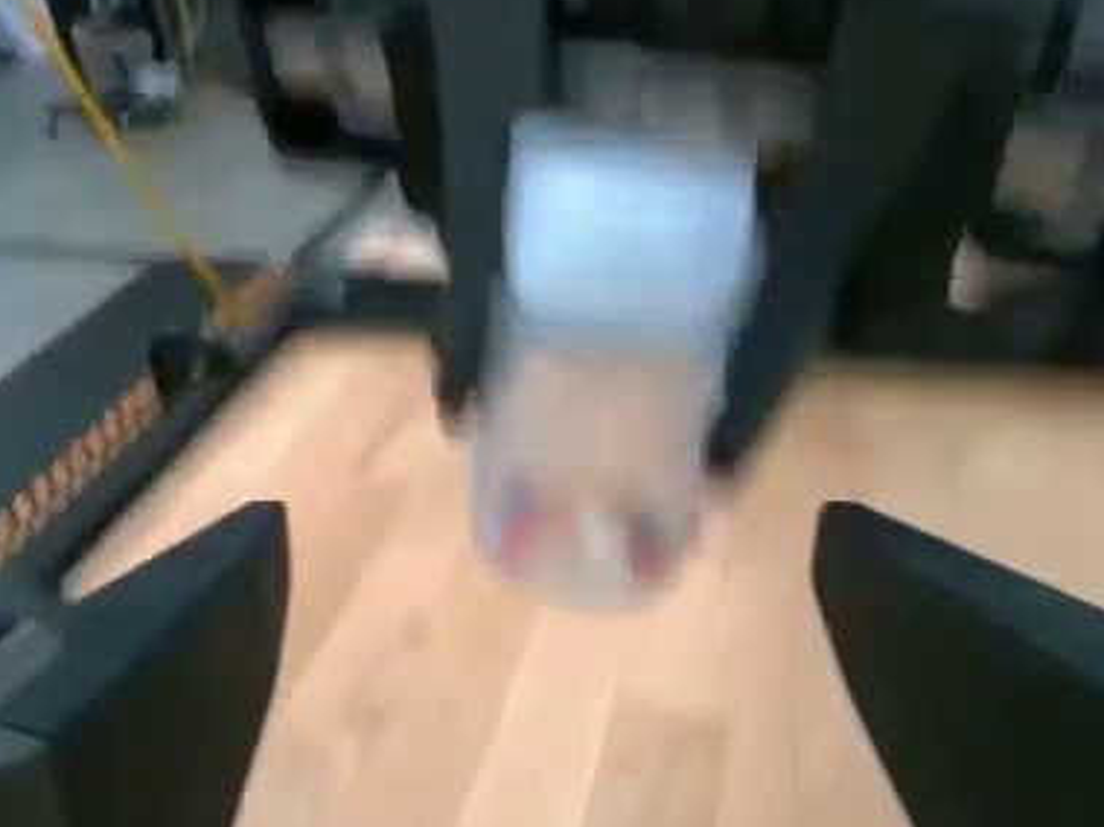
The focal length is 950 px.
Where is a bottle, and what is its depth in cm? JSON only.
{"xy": [633, 219], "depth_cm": 11.4}
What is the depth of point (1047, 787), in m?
0.070
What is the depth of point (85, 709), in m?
0.064
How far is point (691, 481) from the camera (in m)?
0.129
